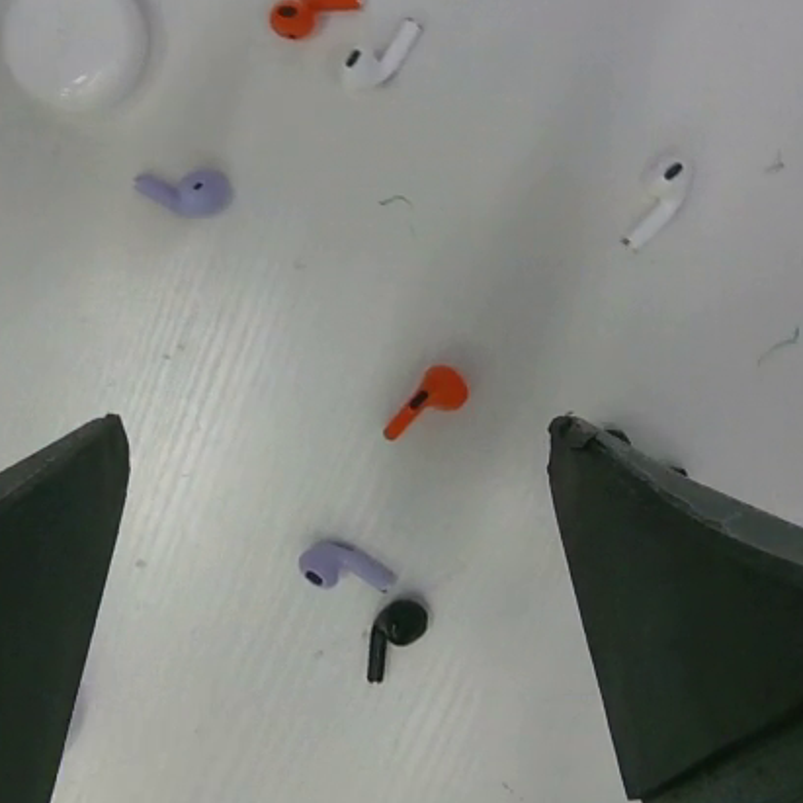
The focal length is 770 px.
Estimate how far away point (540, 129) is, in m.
0.255
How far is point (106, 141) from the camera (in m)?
0.273
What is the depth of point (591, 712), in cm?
26.0
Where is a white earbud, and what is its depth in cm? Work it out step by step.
Pixel: (366, 71)
Edges: (342, 81), (417, 38)
Apparent size = √((417 − 342)² + (81 − 38)²) = 86 px
Actual size ≈ 2.9 cm
Depth = focal length × actual size ÷ apparent size = 770 × 2.9 ÷ 86 = 26.0 cm
